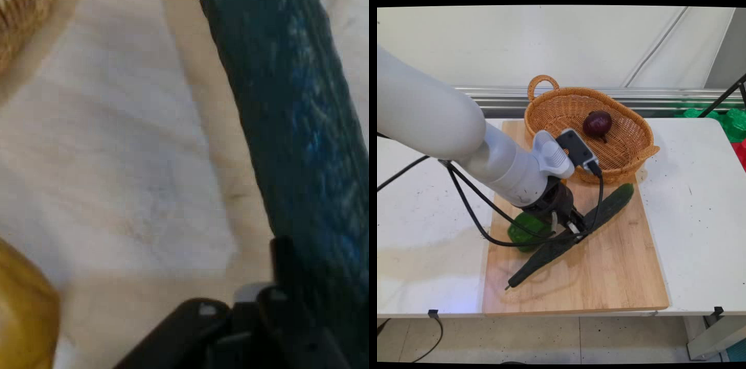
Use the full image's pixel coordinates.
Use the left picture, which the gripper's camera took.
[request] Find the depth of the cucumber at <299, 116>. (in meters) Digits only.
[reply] 0.167
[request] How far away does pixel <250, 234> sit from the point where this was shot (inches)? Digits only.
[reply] 10.2
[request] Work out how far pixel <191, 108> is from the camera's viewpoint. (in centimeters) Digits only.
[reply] 27.3
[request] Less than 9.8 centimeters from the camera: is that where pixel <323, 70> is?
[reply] No.
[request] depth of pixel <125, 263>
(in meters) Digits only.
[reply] 0.261
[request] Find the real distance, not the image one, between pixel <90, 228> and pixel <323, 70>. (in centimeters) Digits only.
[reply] 13.1
